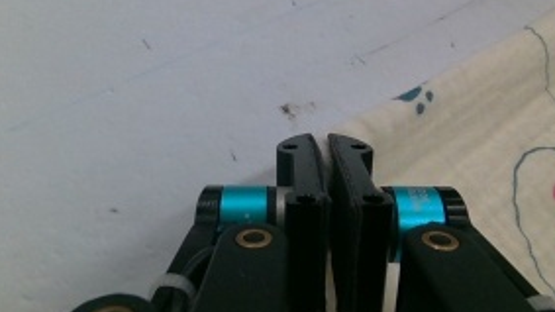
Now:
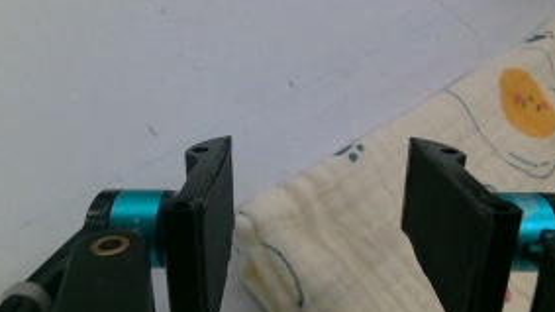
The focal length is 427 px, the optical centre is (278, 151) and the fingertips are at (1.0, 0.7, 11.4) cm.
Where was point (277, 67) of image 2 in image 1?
out of view
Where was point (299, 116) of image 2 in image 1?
[301, 33]
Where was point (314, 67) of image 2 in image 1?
out of view
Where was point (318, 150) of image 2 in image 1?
[321, 65]
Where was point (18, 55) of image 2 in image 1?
out of view
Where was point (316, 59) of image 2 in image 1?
out of view
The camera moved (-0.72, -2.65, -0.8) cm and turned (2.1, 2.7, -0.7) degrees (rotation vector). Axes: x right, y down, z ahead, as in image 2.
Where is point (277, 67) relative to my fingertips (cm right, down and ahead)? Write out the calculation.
Match in image 1: out of view, so can't triangulate
Estimated depth ≈ 19.8 cm
Right of the camera = (x − centre x) × depth / focal length = (277 − 278) × 19.8 / 427 = 0.0 cm
Down from the camera = (y − centre y) × depth / focal length = (67 − 151) × 19.8 / 427 = -3.9 cm
From the fingertips = (right, down, depth) − fingertips = (0.0, -3.9, 19.8) − (1.0, 0.7, 11.4) = (-1.0, -4.6, 8.4) cm
Would closing now pinch that exact spot? no
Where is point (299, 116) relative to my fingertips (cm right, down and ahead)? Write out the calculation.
Match in image 1: (301, 33)
Lens distortion: small
Without the rotation = (301, 33) rotated by (-2.1, -2.7, 0.7) degrees = (282, 50)
Parallax in y = 50 − 116 = -66 px
Pixels from centre = 50 − 151 = -101 px
Depth = (focal length × move down − pixels from centre × move ahead) / parallax = (427 × (-2.65) − (-101) × (-0.8)) / (-66) = (-1131.55 − 80.8) / (-66) = -1212.35 / (-66) = 18.4 cm
Right of the camera = (x − centre x) × depth / focal length = (299 − 278) × 18.4 / 427 = 0.9 cm
Down from the camera = (y − centre y) × depth / focal length = (116 − 151) × 18.4 / 427 = -1.5 cm
From the fingertips = (right, down, depth) − fingertips = (0.9, -1.5, 18.4) − (1.0, 0.7, 11.4) = (-0.1, -2.2, 7.0) cm
Would closing now pinch that exact spot? no
